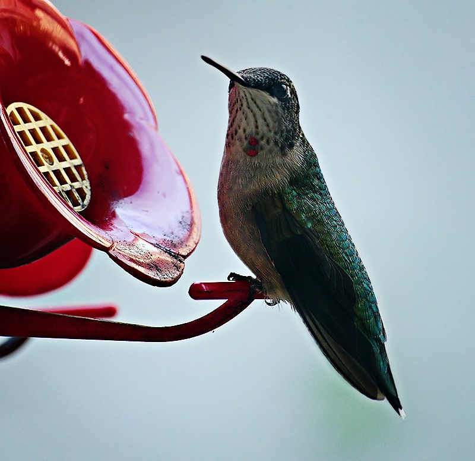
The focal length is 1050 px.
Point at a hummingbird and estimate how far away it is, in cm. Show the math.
Location: (296, 228)
Endpoints: (204, 56), (400, 416)
Apparent size = sqrt((400 - 204)**2 + (416 - 56)**2) = 410 px
Physical size ~ 8.4 cm
Depth = focal length * physical size / apparent size = 1050 * 8.4 / 410 = 21.5 cm
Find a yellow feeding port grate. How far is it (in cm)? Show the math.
Location: (51, 153)
Endpoints: (16, 102), (87, 204)
Apparent size = sqrt((87 - 16)**2 + (204 - 102)**2) = 124 px
Physical size ~ 2.4 cm
Depth = focal length * physical size / apparent size = 1050 * 2.4 / 124 = 20.3 cm
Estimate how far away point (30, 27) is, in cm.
20.0
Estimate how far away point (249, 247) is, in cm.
21.2
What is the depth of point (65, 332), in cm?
18.2
